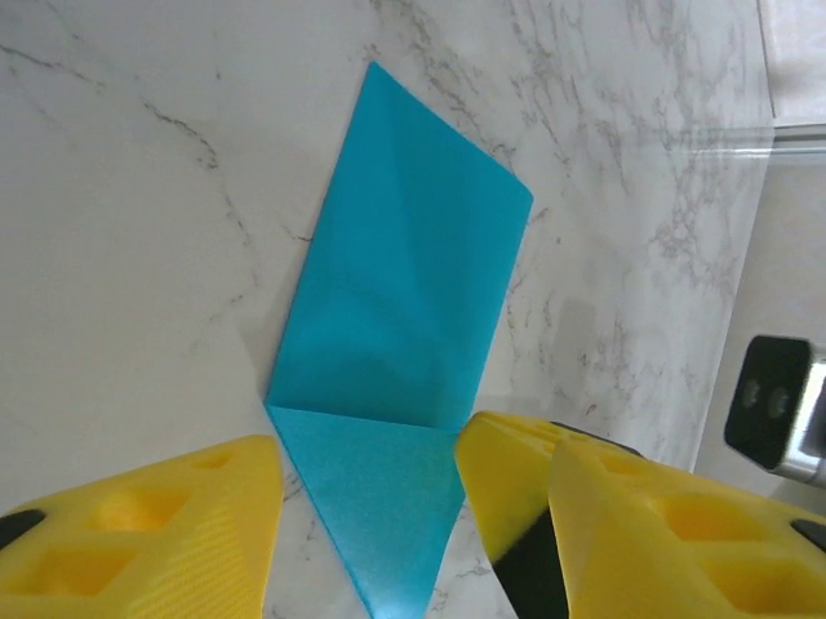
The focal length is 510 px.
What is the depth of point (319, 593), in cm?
16.3
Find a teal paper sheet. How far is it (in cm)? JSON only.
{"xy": [400, 295], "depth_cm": 16.6}
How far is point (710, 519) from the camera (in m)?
0.068
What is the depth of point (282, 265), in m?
0.131
